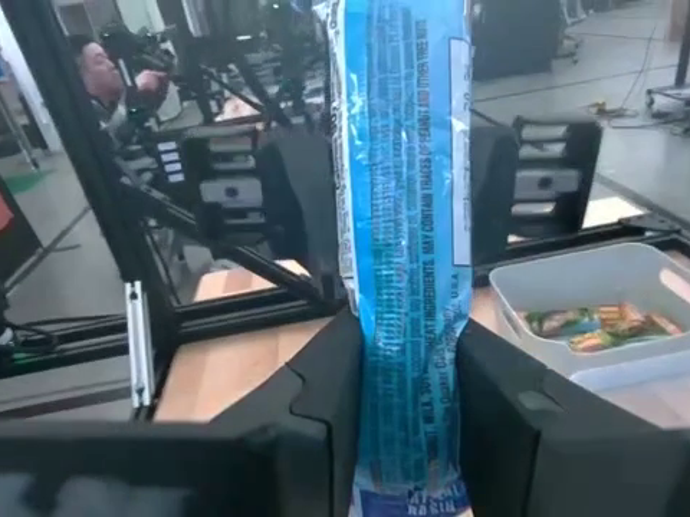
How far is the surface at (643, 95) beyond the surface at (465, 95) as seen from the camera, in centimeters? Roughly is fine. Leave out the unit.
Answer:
389
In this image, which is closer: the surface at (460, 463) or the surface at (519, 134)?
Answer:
surface at (460, 463)
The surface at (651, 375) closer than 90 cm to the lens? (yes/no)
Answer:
yes
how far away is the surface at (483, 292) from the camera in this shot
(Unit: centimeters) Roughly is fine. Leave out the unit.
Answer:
64
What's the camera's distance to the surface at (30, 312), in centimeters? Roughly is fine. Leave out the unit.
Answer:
251
